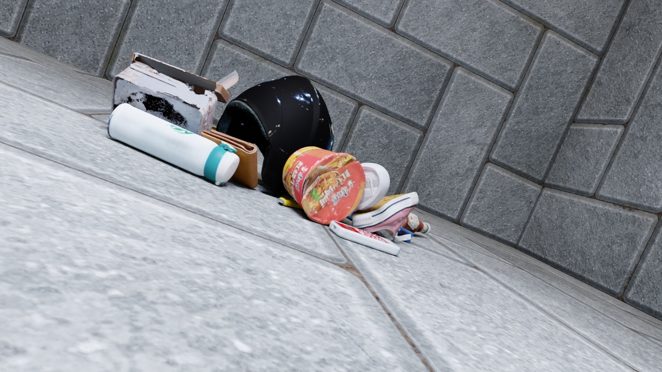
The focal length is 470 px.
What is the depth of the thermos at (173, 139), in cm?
82.6
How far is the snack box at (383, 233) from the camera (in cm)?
113.8
